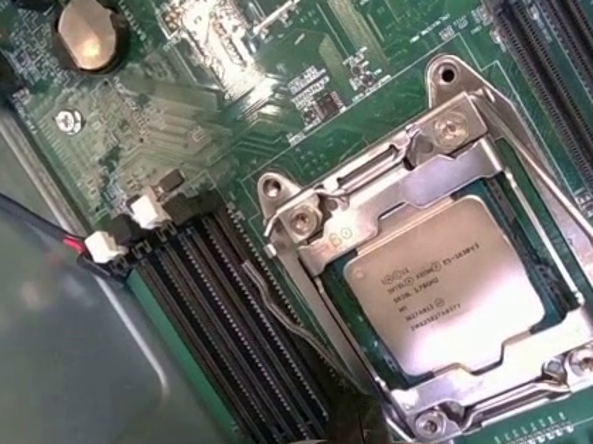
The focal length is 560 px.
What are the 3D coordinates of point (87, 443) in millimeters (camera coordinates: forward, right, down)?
(147, -56, 60)

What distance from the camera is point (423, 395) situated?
0.509 feet

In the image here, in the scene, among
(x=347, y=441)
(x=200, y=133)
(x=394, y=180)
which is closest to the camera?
(x=347, y=441)

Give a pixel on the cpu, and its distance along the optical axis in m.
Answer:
(443, 282), 0.146 m

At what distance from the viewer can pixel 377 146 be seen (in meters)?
0.148

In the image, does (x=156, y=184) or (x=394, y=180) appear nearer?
(x=394, y=180)

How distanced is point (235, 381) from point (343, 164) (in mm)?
79

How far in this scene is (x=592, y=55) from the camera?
5.13 inches

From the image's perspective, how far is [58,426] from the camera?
143 mm

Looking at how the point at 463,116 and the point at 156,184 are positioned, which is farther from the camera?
the point at 156,184

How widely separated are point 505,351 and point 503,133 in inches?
2.27

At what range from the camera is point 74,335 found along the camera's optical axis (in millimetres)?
163

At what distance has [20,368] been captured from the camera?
0.469 ft

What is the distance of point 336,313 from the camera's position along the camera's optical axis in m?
0.161

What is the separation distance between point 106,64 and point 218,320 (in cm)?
8.4

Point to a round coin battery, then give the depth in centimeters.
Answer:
(89, 34), 16.7 centimeters

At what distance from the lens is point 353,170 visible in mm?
150

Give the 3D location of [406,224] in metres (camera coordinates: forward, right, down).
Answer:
(0.148, 0.029, 0.001)

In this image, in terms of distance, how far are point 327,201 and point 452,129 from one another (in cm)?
3.8
